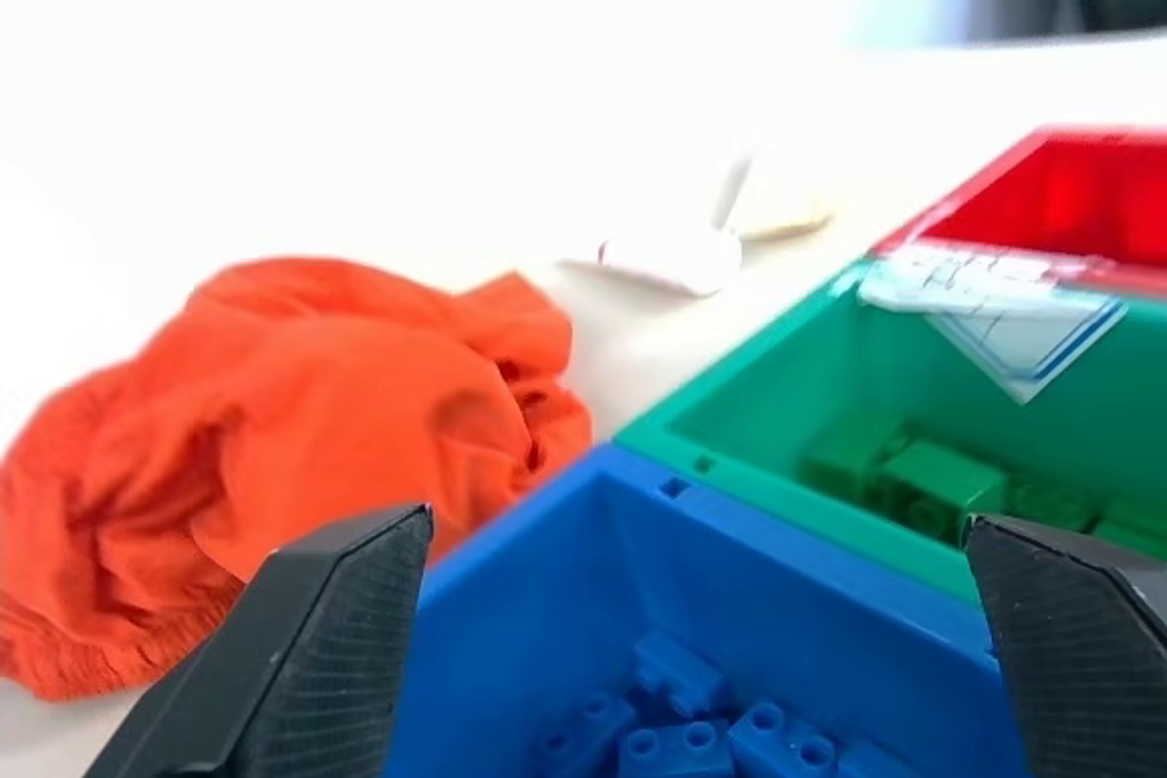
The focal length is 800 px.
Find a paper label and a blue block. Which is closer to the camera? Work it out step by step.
Paper label: at (1022, 327), depth ≈ 23.9 cm
Blue block: at (674, 756), depth ≈ 20.8 cm
Compare the depths: 20.8 < 23.9
Closer to the camera: blue block
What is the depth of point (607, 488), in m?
0.22
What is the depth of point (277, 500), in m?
0.28
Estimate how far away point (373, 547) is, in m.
0.08
